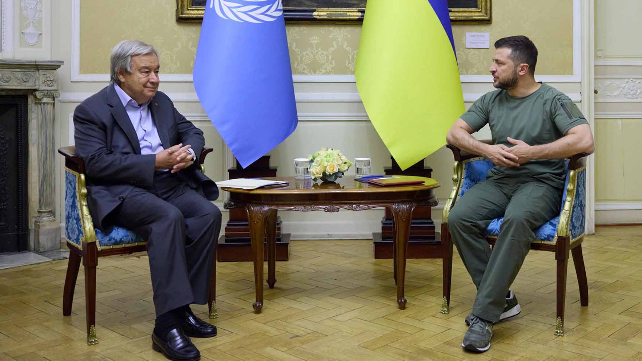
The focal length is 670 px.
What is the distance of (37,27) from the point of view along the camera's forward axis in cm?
437

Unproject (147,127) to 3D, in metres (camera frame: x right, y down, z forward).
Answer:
(-0.73, -0.22, 2.83)

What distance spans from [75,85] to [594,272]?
3419 millimetres

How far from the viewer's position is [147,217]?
256 cm

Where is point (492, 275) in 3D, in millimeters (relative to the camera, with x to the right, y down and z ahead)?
(646, 359, 2531)

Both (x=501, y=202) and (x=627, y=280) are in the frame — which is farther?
(x=627, y=280)

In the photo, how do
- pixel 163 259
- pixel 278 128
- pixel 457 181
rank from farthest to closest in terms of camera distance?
pixel 278 128
pixel 457 181
pixel 163 259

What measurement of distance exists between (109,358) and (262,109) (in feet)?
6.30

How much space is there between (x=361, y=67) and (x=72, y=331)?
7.48 ft

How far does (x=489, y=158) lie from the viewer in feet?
9.06

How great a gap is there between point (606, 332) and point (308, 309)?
122cm

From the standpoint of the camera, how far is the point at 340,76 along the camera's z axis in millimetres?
4569

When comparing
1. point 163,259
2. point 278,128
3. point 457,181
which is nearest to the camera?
point 163,259

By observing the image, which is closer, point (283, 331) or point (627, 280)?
point (283, 331)

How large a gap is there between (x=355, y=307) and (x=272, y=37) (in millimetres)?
1791

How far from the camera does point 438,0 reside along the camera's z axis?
13.3 ft

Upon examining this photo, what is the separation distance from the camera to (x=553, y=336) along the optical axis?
256cm

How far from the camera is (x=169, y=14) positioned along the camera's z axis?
177 inches

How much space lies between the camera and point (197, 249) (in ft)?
8.63

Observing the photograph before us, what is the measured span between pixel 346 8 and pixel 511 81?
1.97 meters

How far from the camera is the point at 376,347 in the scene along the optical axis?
8.07 feet

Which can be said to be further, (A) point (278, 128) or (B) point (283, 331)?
(A) point (278, 128)

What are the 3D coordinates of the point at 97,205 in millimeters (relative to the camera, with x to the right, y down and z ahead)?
(-858, 96, 2587)
